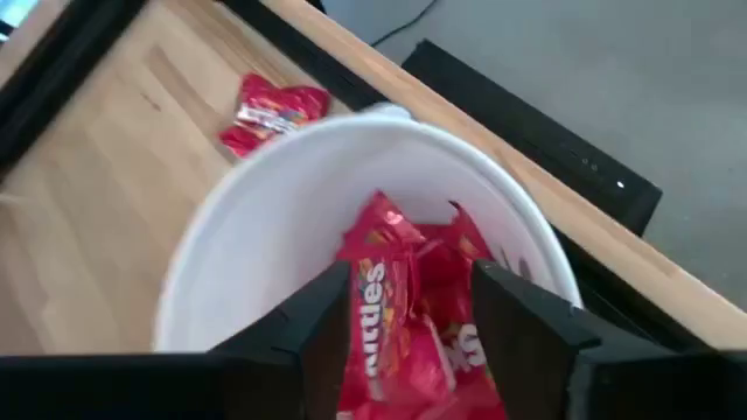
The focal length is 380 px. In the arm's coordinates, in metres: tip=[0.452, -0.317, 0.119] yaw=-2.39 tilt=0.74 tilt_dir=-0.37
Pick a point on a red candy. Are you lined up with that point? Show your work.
Red candy: pixel (276, 110)
Where the gripper would land if lowered vertically: (449, 287)
Offset right in the image ≈ -0.133 m
Offset up in the image ≈ 0.138 m
Image right, in the arm's axes = (cos(yaw), sin(yaw)) = (cos(-2.39), sin(-2.39)) = (-0.731, -0.683)
Image up, in the arm's axes = (-sin(yaw), cos(yaw)) = (0.683, -0.731)
Move = offset right · image right + offset up · image up = -0.133 · (-0.731, -0.683) + 0.138 · (0.683, -0.731) = (0.191, -0.010) m
Target = tip + move = (0.452, -0.317) + (0.191, -0.010) = (0.643, -0.327) m
Length of the move = √(0.191² + (-0.010)²) = 0.191 m
Lined up (within 0.02 m)? 0.191 ≥ 0.02, so no
